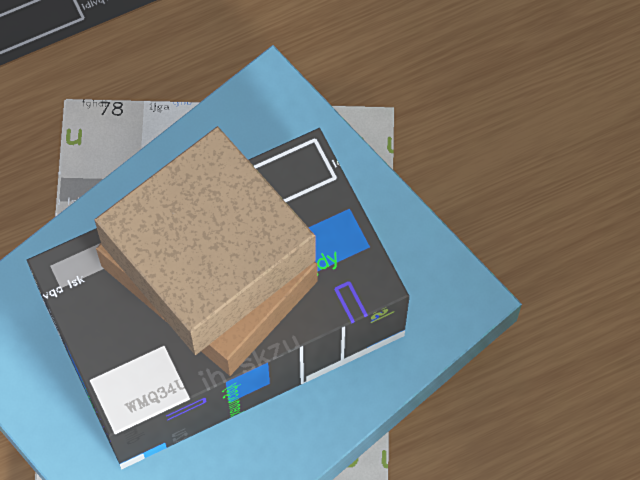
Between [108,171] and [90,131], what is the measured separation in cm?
2.3

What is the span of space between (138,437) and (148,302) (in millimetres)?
58

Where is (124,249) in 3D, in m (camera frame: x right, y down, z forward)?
(-0.077, 0.004, 0.786)

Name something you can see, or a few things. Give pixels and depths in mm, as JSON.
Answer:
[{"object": "box", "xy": [206, 239], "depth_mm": 787}]

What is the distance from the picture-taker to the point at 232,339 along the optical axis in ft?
2.645

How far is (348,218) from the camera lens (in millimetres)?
850

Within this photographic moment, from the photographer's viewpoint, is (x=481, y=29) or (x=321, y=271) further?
(x=481, y=29)

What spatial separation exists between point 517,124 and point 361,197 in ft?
0.338

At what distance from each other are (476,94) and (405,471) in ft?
0.629

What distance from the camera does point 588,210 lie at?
0.958 metres

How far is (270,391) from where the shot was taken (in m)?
0.871

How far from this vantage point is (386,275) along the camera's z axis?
2.760 feet

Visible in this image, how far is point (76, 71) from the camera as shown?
0.983m

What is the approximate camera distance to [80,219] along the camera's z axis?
912 mm

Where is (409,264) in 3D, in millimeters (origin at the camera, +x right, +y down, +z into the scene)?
(40, 11, 904)

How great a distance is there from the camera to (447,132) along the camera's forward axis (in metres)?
0.972

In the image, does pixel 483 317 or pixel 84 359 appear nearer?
pixel 84 359

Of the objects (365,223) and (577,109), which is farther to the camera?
(577,109)
